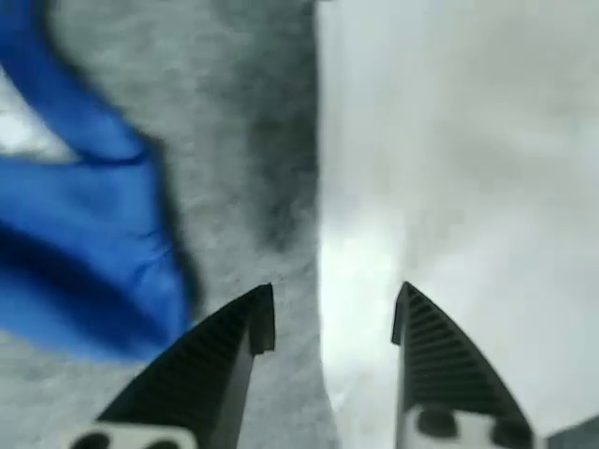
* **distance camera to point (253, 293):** 4.8 inches
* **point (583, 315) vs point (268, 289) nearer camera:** point (268, 289)
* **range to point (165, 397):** 3.4 inches
